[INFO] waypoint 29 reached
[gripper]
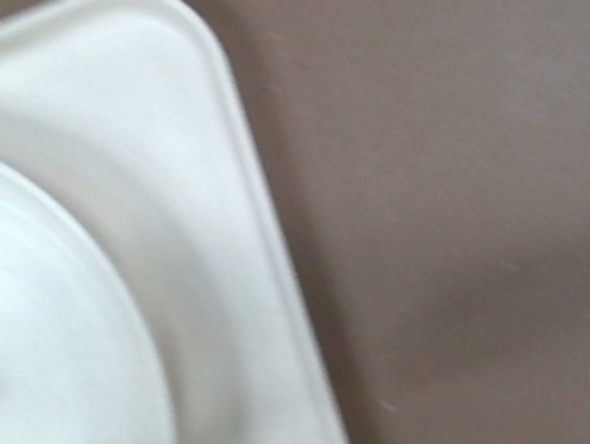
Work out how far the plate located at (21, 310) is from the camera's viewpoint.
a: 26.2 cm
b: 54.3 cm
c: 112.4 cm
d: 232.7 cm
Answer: a
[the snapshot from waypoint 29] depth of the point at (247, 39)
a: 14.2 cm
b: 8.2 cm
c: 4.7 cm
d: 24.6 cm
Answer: d
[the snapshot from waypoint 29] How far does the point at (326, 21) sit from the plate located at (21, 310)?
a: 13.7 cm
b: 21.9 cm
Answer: a
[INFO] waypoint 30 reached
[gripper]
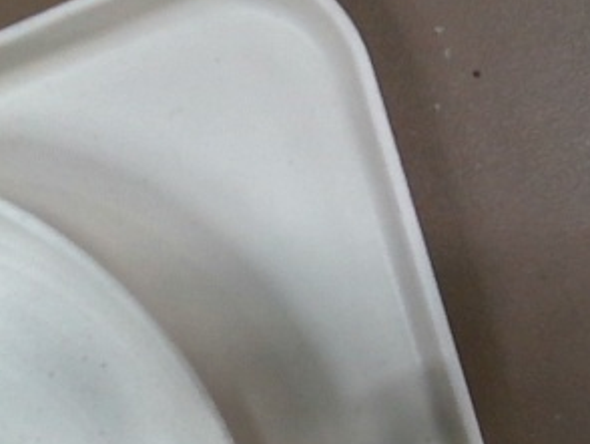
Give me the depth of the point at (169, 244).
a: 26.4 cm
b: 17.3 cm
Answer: b
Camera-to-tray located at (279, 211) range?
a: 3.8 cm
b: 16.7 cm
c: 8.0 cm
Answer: b
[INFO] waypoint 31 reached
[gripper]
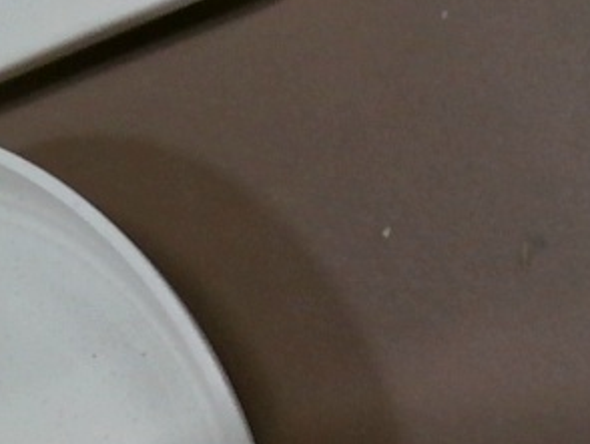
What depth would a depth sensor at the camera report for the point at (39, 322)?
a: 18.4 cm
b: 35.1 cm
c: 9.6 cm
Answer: a
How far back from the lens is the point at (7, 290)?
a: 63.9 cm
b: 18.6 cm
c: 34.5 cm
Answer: b
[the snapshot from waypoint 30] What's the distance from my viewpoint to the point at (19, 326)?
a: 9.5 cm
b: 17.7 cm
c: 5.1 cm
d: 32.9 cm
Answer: b
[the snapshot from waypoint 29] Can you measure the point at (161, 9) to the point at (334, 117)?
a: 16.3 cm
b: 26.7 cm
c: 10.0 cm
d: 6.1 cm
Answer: d
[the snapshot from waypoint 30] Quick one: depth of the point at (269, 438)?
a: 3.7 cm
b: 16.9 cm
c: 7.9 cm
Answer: b
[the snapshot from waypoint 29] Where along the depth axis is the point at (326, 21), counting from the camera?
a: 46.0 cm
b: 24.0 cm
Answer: b
